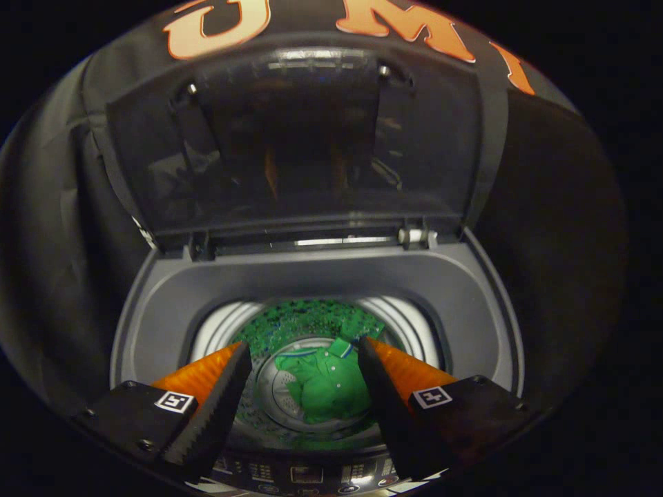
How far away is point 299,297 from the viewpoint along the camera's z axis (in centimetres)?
24.6

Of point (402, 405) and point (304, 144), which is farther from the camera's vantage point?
point (304, 144)

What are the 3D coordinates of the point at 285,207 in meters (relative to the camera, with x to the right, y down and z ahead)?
(-0.043, -0.045, 0.207)

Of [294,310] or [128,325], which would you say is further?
[294,310]

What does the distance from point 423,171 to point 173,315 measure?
0.295 meters

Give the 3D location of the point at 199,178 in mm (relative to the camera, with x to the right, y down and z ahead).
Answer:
(-120, -77, 175)

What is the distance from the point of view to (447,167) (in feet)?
0.597

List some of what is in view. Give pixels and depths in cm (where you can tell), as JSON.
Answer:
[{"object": "drum", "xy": [298, 324]}, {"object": "bright green shirt", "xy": [328, 390]}, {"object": "washing machine", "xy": [312, 277], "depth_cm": 22.4}]

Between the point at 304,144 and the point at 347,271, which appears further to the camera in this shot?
the point at 347,271

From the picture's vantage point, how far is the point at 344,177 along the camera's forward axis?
0.630 ft

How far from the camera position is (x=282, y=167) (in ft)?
0.595

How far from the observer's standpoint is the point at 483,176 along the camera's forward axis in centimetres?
17.9

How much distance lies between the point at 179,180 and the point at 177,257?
0.095 meters

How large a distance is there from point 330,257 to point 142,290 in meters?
0.195

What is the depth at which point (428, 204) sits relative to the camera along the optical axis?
208 mm

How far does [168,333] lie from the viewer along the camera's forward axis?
168 millimetres

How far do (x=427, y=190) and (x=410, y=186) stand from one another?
0.019 metres

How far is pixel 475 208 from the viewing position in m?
0.203
